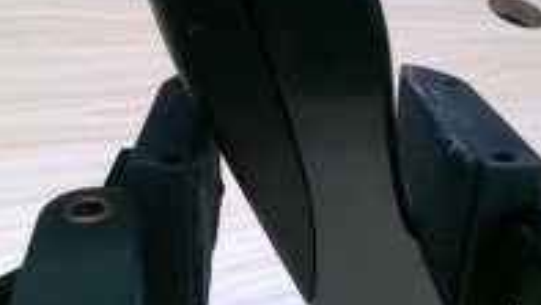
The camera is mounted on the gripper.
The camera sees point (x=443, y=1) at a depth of 479 mm.
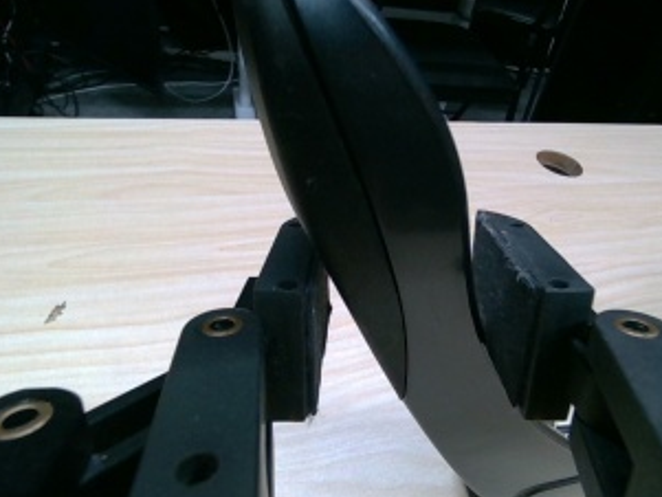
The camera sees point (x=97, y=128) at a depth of 414 mm.
